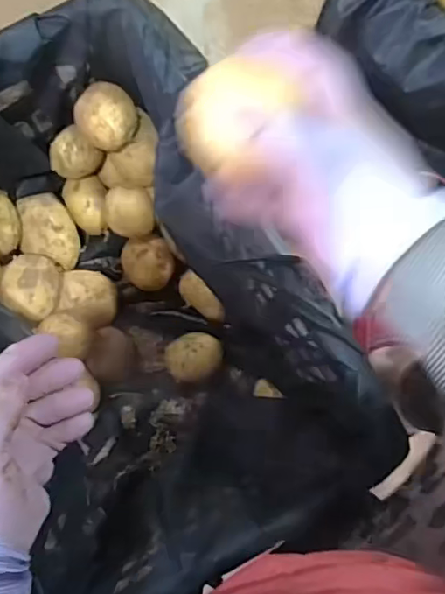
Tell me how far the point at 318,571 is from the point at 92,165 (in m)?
0.494

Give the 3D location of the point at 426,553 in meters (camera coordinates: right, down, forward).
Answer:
(0.135, 0.173, 0.371)

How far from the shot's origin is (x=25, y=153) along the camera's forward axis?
0.617 metres

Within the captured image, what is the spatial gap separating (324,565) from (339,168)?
266mm

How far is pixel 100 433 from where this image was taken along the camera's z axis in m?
0.706

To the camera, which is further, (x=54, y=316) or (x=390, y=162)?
(x=54, y=316)

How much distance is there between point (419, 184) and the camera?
289mm

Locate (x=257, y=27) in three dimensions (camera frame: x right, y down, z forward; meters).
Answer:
(0.045, -0.380, 0.810)

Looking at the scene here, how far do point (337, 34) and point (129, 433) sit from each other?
512mm

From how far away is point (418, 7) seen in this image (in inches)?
19.56

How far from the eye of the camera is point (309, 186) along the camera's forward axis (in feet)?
0.926

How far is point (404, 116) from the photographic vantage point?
1.842ft

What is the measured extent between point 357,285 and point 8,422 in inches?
8.32

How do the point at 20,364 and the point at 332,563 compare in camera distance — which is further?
the point at 332,563

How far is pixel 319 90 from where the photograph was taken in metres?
0.315

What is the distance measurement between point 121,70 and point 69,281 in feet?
0.843

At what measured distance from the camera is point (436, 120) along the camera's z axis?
550 mm

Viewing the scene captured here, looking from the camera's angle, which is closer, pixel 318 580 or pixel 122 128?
pixel 318 580

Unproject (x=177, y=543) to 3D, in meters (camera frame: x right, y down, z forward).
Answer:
(-0.039, 0.209, 0.447)

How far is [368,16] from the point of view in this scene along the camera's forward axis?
51.6 centimetres

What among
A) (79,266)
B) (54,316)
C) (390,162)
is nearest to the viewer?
(390,162)

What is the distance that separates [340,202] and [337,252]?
0.083ft

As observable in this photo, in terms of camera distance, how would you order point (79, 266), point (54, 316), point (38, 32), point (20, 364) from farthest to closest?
1. point (79, 266)
2. point (54, 316)
3. point (38, 32)
4. point (20, 364)
